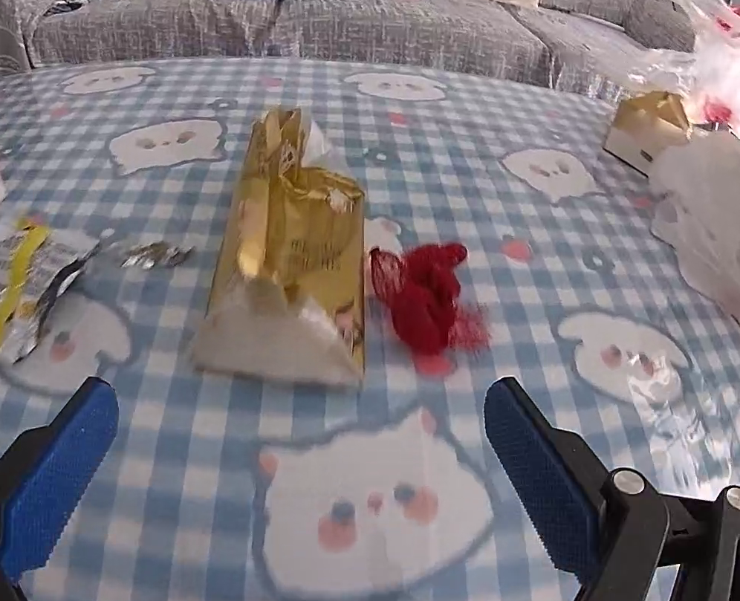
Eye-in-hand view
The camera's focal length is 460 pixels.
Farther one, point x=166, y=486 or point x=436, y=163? Point x=436, y=163
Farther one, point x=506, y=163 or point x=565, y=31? Point x=565, y=31
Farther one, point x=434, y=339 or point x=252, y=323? Point x=434, y=339
